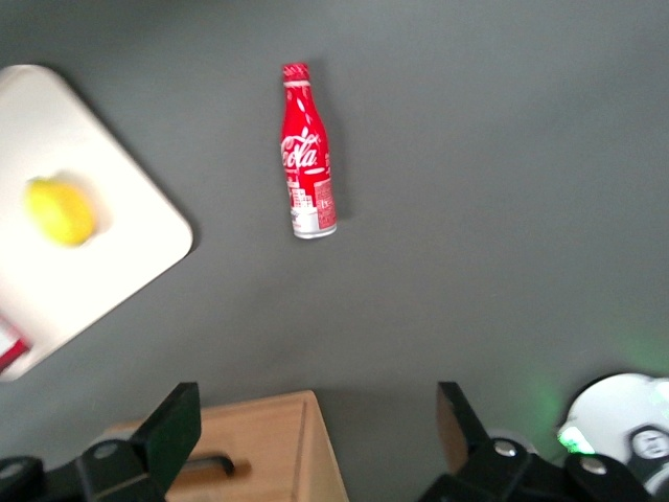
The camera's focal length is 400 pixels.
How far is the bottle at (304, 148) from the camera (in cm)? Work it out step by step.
Real size: about 18.7 cm
Edge pixels: (295, 62), (314, 237)
Size in pixels = sqrt((314 - 295)^2 + (237 - 62)^2) = 176 px
Depth = focal length * real size / size in pixels = 400 * 18.7 / 176 = 42.5 cm
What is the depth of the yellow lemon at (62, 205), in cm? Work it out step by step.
Real size: about 5.9 cm
Edge pixels: (40, 228), (78, 190)
Size in pixels = sqrt((78 - 40)^2 + (228 - 190)^2) = 54 px
Depth = focal length * real size / size in pixels = 400 * 5.9 / 54 = 43.7 cm
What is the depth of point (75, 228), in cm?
46.0
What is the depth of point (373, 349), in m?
0.571
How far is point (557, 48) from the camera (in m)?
0.441
